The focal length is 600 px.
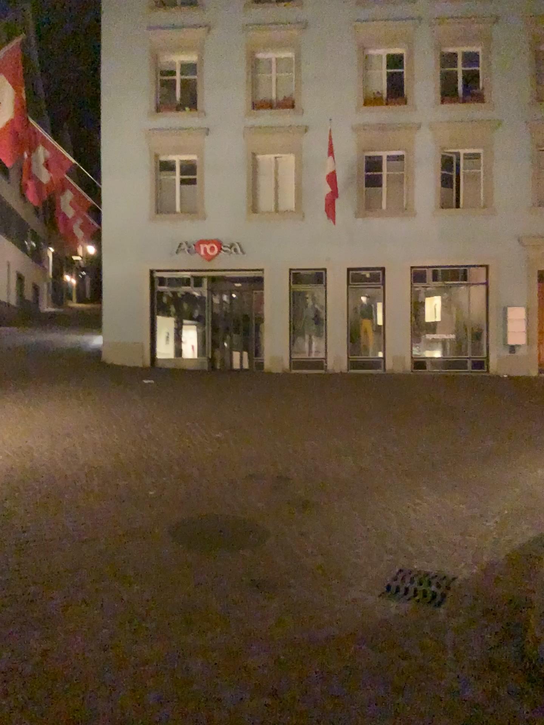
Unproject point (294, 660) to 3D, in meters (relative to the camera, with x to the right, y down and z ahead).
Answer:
(0.11, 1.37, 2.71)

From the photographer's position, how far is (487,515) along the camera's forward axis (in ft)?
15.1

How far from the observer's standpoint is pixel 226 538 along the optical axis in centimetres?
415

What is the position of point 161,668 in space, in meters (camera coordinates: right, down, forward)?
(-0.47, 1.36, 2.61)

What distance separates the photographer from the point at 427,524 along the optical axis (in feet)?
14.8

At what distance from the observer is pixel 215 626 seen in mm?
2979

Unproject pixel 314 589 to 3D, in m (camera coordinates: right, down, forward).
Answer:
(0.25, 1.34, 3.44)

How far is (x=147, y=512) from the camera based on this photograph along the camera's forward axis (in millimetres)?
4590

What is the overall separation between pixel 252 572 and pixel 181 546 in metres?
0.59

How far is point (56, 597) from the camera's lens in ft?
10.5

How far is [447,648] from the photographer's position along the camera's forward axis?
2834 millimetres

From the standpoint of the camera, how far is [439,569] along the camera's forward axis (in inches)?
149

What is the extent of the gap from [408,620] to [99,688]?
5.08ft

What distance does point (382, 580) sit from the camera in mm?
3598
